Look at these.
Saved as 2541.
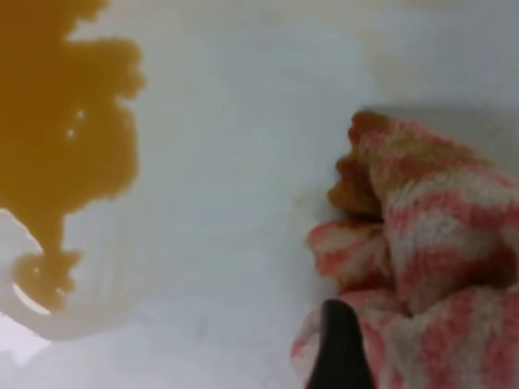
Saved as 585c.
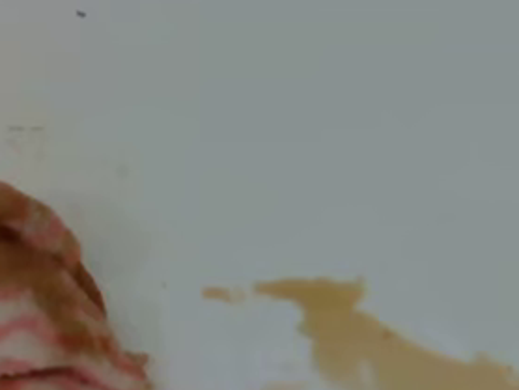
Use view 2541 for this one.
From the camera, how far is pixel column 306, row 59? 175 mm
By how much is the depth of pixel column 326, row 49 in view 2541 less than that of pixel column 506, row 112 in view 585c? 395 mm
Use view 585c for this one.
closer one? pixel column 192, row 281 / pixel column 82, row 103 pixel column 192, row 281
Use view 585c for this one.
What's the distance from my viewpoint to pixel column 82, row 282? 410 mm
